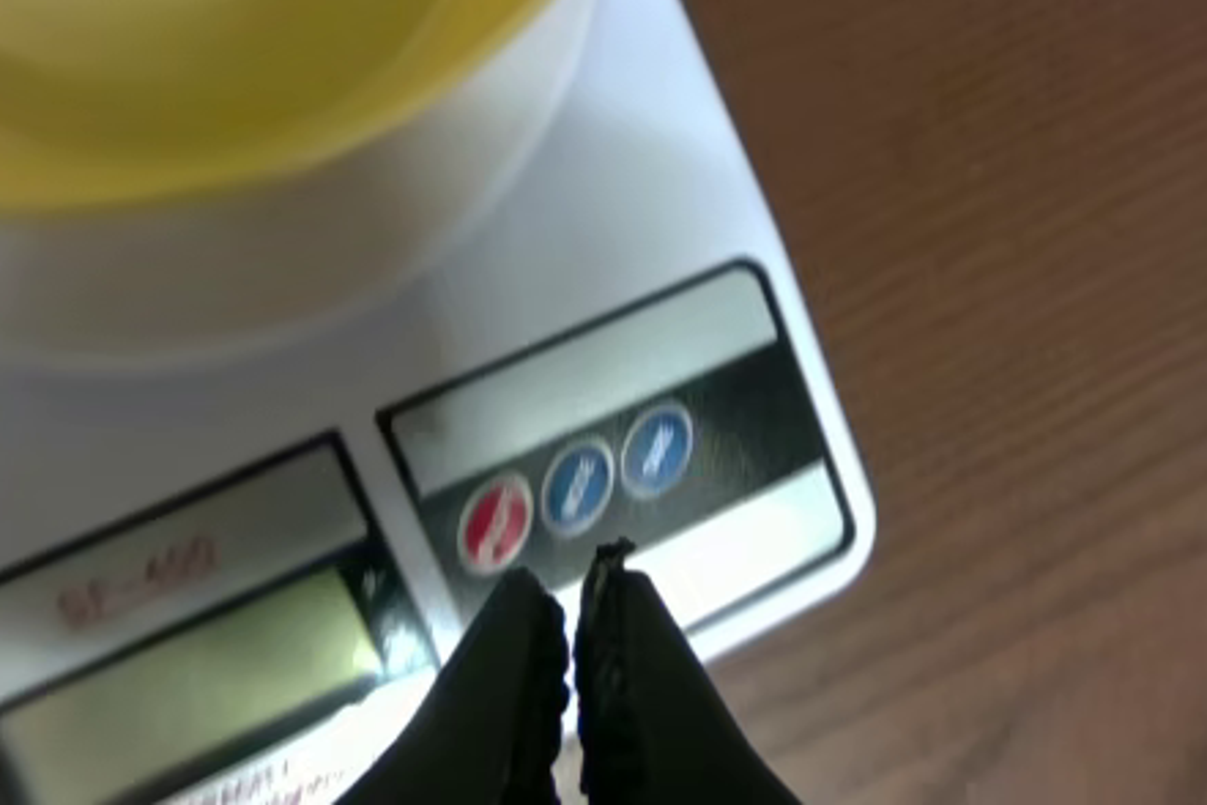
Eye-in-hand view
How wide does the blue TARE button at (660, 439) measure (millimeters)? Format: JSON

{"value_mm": 11}

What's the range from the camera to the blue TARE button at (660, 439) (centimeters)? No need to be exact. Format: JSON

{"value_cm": 15}

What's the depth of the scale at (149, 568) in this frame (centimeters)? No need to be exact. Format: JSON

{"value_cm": 13}

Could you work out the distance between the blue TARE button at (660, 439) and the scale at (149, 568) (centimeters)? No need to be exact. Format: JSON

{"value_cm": 8}

